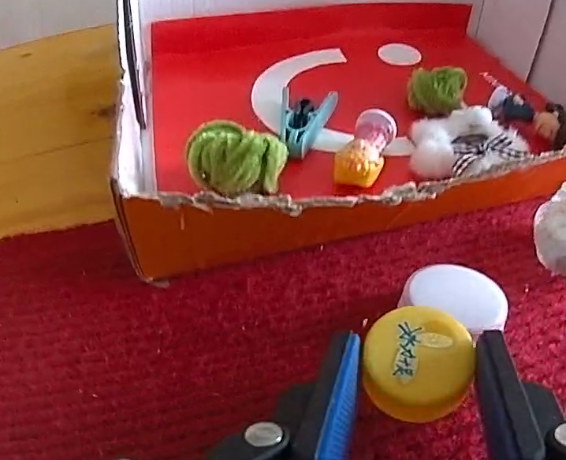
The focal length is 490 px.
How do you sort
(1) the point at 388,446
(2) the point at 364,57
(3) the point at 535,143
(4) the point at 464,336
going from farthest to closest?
1. (2) the point at 364,57
2. (3) the point at 535,143
3. (1) the point at 388,446
4. (4) the point at 464,336

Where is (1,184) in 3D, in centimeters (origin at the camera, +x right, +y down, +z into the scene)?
(-16.5, -2.4, 24.4)

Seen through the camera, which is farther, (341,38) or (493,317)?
(341,38)

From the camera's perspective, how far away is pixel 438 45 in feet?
1.137

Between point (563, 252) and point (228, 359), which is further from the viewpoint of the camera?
point (228, 359)

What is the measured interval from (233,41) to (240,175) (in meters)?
0.174

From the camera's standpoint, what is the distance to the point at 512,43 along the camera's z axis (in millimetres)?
323

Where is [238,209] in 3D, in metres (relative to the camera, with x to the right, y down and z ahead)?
(-0.015, -0.007, 0.158)

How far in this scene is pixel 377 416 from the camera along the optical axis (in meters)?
0.147

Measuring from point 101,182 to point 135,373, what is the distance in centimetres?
11.6

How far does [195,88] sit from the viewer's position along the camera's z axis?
0.295 meters

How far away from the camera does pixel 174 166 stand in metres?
0.238

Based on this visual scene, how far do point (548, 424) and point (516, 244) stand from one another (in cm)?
14.2

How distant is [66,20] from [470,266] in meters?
1.406

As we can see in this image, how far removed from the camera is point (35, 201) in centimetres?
23.3

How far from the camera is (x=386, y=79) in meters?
0.306

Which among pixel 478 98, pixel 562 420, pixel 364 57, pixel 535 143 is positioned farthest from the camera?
pixel 364 57

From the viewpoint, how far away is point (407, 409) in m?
0.111

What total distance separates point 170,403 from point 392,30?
316 millimetres

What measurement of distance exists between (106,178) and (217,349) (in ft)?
0.407

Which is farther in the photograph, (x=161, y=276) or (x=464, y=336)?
(x=161, y=276)

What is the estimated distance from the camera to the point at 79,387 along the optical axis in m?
0.157

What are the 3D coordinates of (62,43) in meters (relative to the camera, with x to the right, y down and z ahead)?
(-0.207, -0.158, 0.379)
